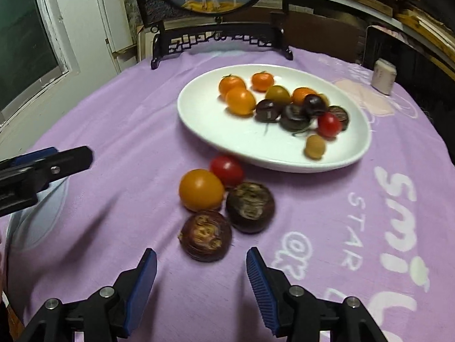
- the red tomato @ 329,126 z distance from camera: 0.19 metres
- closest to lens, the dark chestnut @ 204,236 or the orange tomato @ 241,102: The dark chestnut
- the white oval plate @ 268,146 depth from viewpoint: 0.21 metres
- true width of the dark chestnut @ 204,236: 0.04 metres
